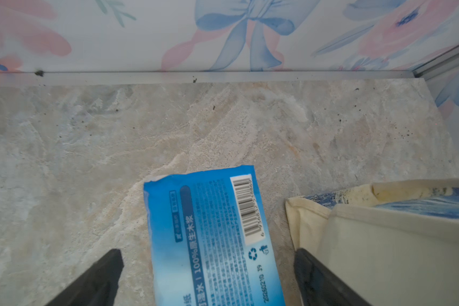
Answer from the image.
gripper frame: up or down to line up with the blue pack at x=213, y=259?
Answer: down
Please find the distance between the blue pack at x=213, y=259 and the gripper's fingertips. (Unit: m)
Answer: 0.032
